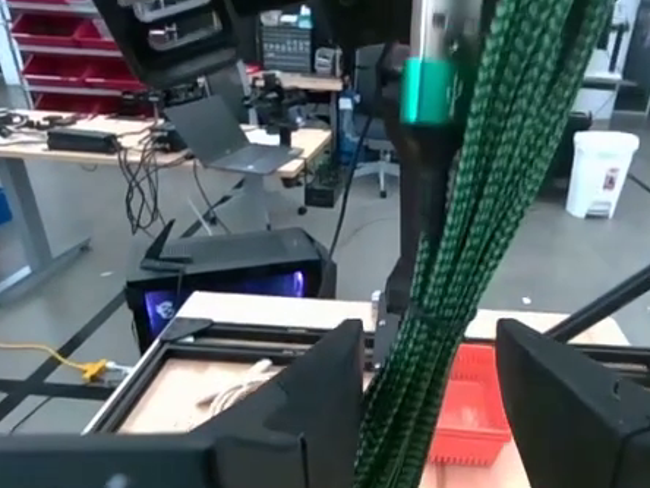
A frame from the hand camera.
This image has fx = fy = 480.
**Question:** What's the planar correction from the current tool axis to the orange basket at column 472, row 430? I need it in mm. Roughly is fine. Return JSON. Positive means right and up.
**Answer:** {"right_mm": 77, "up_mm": -292}

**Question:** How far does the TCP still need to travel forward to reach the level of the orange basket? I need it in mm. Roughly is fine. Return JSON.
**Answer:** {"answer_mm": 324}

